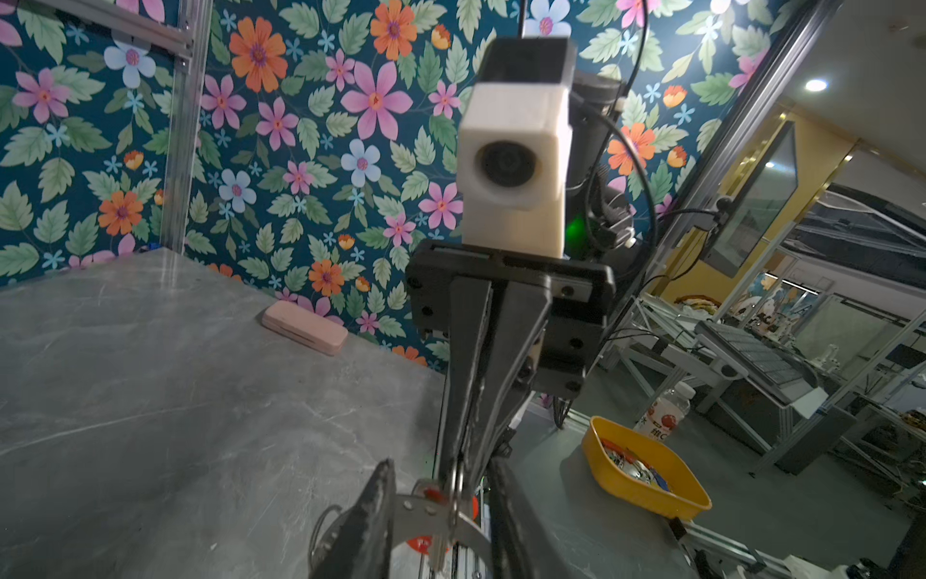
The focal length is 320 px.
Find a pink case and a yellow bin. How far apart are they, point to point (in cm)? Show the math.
Pink case: pixel (316, 332), depth ≈ 66.2 cm
Yellow bin: pixel (683, 503), depth ≈ 62.6 cm
Offset across the image ≈ 78.7 cm
Depth offset = 66.2 - 62.6 = 3.6 cm
Total distance = sqrt(offset across the image^2 + depth offset^2) = sqrt(78.7^2 + 3.6^2) = 78.8 cm
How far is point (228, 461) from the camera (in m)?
0.42
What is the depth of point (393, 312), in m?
0.81
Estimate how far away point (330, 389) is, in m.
0.59
